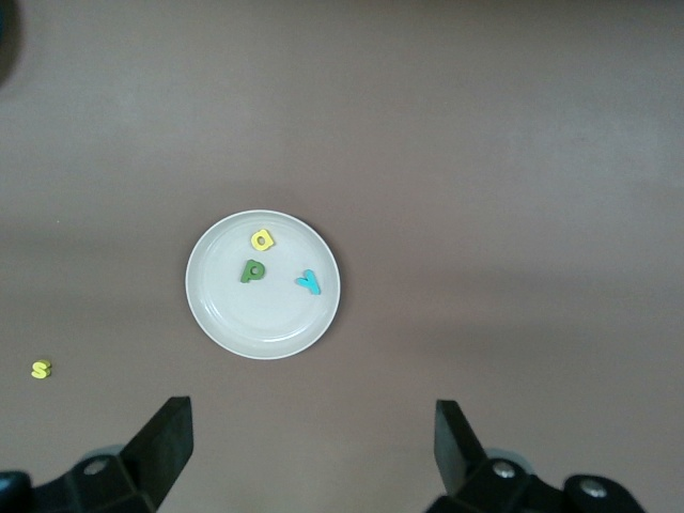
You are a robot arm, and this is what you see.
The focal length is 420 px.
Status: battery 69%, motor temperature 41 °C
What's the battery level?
69%

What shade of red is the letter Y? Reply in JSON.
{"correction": "The letter Y is not red", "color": "blue"}

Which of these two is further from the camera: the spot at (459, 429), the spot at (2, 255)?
The spot at (2, 255)

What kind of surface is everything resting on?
Everything rests on a smooth, plain grey-brown surface.

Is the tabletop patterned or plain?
Plain, with soft shadows

